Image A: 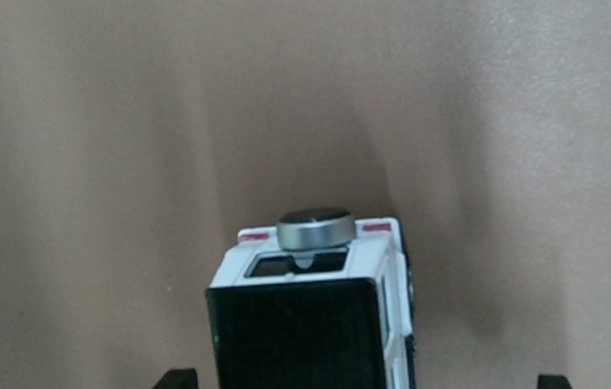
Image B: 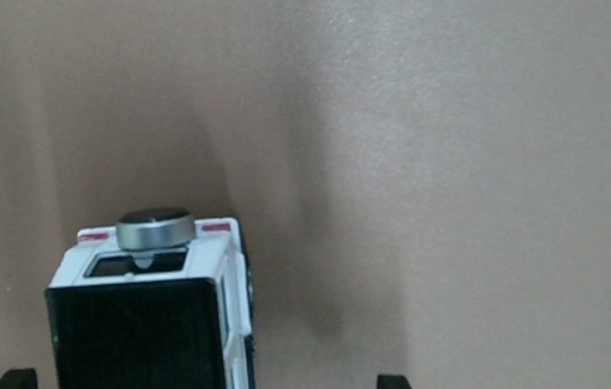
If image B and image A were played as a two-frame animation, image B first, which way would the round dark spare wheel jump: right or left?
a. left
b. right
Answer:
b
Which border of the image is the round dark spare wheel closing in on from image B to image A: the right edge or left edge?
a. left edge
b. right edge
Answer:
b
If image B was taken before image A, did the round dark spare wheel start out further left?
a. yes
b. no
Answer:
a
